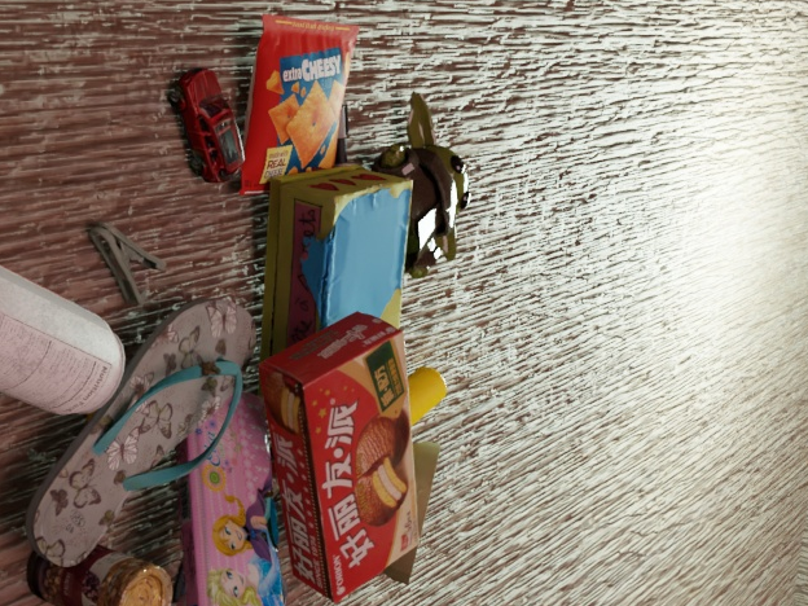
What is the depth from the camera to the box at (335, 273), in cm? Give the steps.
Opposite edges: (294, 173), (294, 344)
Real size across the view ≈ 15.4 cm
Apparent size = 344 - 173 = 171 px
Focal length ≈ 1190 px
Distance from the camera = focal length × real size / apparent size = 1190 × 15.4 / 171 = 107.2 cm
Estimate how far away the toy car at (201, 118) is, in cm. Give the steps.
Opposite edges: (189, 70), (228, 181)
Real size across the view ≈ 9.4 cm
Apparent size = √((228 - 189)² + (181 - 70)²) = 118 px
Distance from the camera = focal length × real size / apparent size = 1190 × 9.4 / 118 = 94.8 cm
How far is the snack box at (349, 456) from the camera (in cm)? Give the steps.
Opposite edges: (323, 328), (354, 590)
Real size across the view ≈ 23.1 cm
Apparent size = √((354 - 323)² + (590 - 328)²) = 264 px
Distance from the camera = focal length × real size / apparent size = 1190 × 23.1 / 264 = 104.1 cm
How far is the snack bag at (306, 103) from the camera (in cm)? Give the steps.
Opposite edges: (289, 17), (258, 192)
Real size across the view ≈ 15.3 cm
Apparent size = √((289 - 258)² + (192 - 17)²) = 178 px
Distance from the camera = focal length × real size / apparent size = 1190 × 15.3 / 178 = 102.3 cm
